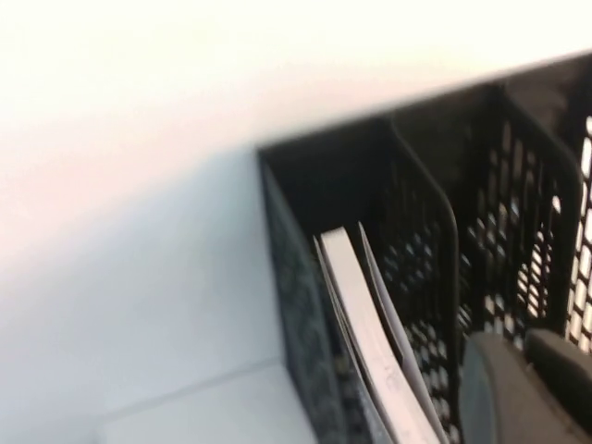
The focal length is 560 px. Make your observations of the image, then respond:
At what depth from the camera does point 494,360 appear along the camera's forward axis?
0.096m

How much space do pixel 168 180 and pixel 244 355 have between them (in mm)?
254

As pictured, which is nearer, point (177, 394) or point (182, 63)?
point (182, 63)

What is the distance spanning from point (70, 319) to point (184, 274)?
9.5cm

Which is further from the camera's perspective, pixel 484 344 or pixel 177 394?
pixel 177 394

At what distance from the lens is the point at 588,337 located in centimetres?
53.0

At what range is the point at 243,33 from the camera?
34.1 centimetres

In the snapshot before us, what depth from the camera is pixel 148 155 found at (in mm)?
375

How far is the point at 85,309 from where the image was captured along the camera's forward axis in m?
0.448

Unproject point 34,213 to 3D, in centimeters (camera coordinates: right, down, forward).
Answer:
(-17.1, -1.1, 37.3)

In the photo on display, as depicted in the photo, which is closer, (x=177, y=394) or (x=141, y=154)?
(x=141, y=154)

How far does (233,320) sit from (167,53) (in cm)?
27.9

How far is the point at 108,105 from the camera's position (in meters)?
0.340

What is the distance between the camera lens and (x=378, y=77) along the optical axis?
0.404 metres

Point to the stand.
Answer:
[416,214]

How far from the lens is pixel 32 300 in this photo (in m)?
0.421

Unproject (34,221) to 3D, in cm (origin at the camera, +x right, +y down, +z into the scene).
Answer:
(-17.3, -0.5, 37.7)

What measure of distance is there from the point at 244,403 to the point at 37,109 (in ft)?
1.160
